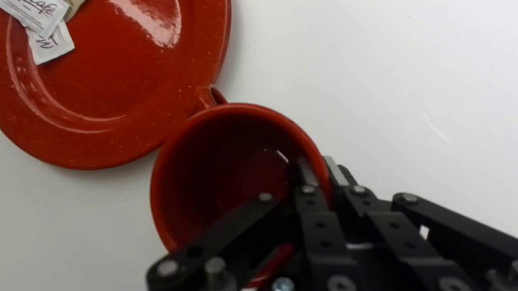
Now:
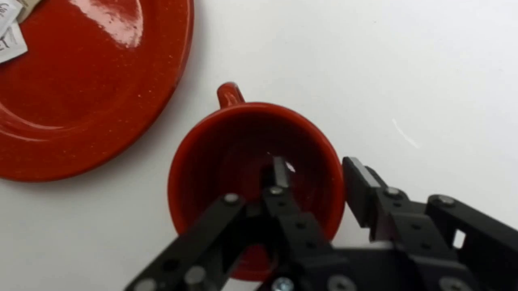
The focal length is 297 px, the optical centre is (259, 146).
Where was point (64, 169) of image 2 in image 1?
[112, 158]
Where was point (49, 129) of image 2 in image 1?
[97, 121]
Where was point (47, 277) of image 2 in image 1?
[98, 255]
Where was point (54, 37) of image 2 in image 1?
[98, 35]
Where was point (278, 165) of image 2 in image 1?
moved
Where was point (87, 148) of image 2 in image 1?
[132, 139]
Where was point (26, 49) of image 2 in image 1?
[73, 46]
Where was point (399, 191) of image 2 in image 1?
on the gripper
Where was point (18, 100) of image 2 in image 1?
[67, 94]
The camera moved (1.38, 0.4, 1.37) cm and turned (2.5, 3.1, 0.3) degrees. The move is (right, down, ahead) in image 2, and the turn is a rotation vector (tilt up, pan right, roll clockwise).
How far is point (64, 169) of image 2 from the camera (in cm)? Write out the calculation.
Match in image 1: (112, 158)
Lens distortion: small
Without the rotation = (112, 158) rotated by (-2.5, -3.1, -0.3) degrees = (91, 172)
Shift in x = 91 - 64 = 27 px
Pixels from centre = 91 - 259 = -168 px
Depth = (focal length × move right - pixels from centre × move ahead) / shift = (297 × 1.38 - (-168) × 1.37) / 27 = (409.86 - (-230.16)) / 27 = 640.02 / 27 = 23.7 cm
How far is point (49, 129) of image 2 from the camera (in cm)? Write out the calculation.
Match in image 1: (97, 121)
Lens distortion: small
Without the rotation = (97, 121) rotated by (-2.5, -3.1, -0.3) degrees = (76, 134)
Shift in x = 76 - 49 = 27 px
Pixels from centre = 76 - 259 = -183 px
Depth = (focal length × move right - pixels from centre × move ahead) / shift = (297 × 1.38 - (-183) × 1.37) / 27 = (409.86 - (-250.71)) / 27 = 660.57 / 27 = 24.5 cm
